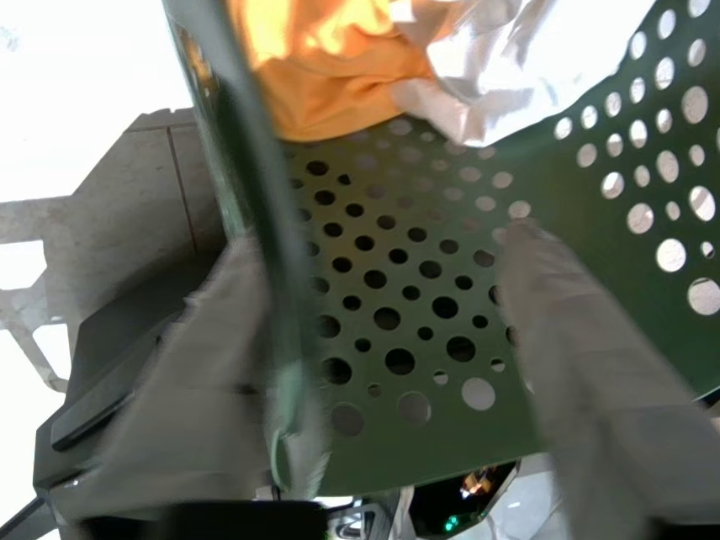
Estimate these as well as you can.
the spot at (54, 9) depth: 0.388 meters.
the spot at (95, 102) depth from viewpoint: 0.450 meters.
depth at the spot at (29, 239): 0.532 meters.
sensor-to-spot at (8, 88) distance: 0.418 meters.
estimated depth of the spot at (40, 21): 0.391 meters.
